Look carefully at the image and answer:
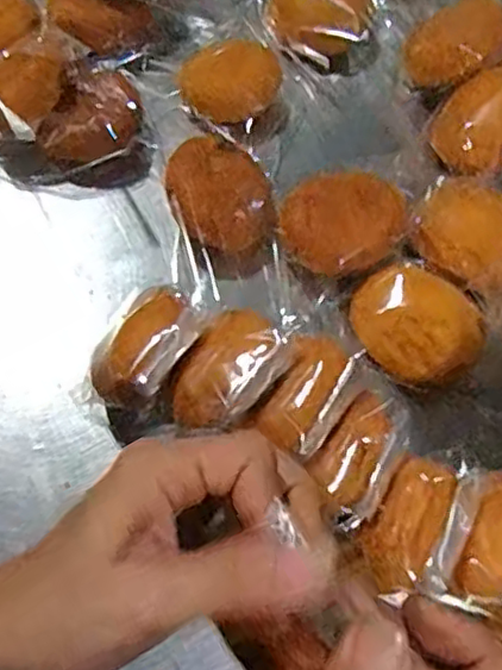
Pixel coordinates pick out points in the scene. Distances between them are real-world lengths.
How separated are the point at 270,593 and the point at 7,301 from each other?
14.91 inches

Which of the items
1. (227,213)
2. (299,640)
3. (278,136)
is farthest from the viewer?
(278,136)

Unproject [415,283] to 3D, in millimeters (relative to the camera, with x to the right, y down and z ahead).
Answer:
(116, -39, 530)

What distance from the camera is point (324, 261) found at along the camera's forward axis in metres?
0.55

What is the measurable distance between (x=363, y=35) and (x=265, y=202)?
7.50 inches

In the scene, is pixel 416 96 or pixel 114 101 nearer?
pixel 114 101

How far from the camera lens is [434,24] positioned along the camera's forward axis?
2.106ft

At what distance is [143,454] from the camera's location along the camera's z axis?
0.26 metres

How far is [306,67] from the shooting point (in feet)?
2.14

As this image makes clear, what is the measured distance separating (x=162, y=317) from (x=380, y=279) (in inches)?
7.08

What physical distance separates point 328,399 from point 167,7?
43.1 centimetres

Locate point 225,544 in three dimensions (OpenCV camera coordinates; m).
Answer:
(-0.009, 0.067, 0.241)

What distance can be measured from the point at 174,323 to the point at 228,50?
11.41 inches

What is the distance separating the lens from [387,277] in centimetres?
54.1

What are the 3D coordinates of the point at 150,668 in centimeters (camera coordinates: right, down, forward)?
(-6.4, 20.4, 45.6)

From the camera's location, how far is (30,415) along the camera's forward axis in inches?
19.82

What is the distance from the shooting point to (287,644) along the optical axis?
25.2 centimetres

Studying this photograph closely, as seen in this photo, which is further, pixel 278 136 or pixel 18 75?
pixel 278 136

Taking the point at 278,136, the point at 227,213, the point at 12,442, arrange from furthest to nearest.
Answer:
the point at 278,136
the point at 227,213
the point at 12,442

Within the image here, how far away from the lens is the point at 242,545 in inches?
9.38

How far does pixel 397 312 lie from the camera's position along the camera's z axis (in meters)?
0.53

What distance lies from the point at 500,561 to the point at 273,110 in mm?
395
